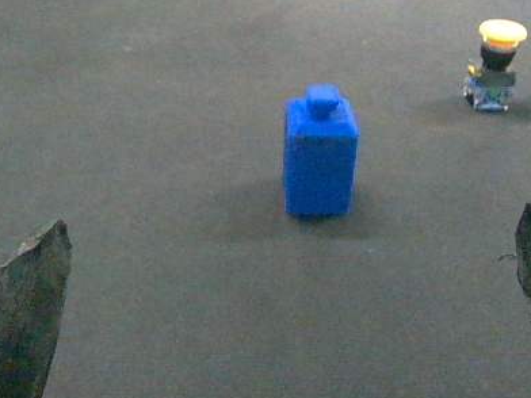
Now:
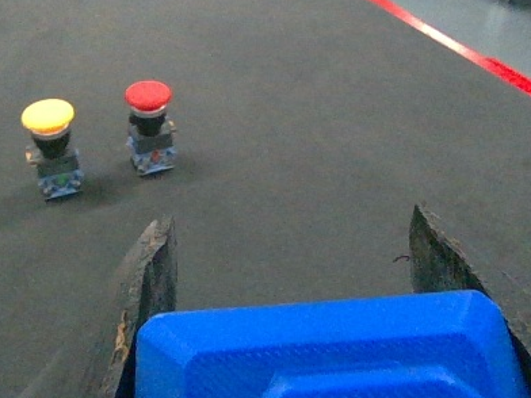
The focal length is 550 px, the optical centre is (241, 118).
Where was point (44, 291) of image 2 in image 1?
[503, 171]
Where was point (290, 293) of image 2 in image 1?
out of view
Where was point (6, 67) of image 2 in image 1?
[392, 13]
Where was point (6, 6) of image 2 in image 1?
out of view
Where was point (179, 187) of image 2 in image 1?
out of view
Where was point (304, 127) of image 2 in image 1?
out of view
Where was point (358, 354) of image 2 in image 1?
out of view
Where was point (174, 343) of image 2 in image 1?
on the gripper
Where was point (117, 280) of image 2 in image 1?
on the gripper
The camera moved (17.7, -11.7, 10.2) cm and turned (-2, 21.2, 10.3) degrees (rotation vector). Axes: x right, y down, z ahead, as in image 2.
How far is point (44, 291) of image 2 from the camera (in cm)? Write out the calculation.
Same point in image 1: (503, 171)
Lens distortion: small
Without the rotation = (503, 171) rotated by (2, -21.2, -10.3) degrees = (286, 122)
Disparity in x = 286 − 44 = 242 px
Pixels from centre = 286 − 241 = 45 px
Depth = (focal length × move right − pixels from centre × move ahead) ÷ disparity = (550 × 17.7 − 45 × 10.2) ÷ 242 = (9735 − 459) ÷ 242 = 9276 ÷ 242 = 38.3 cm
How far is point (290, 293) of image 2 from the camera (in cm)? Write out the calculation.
Same point in image 1: out of view, so can't triangulate
Depth ≈ 38.8 cm
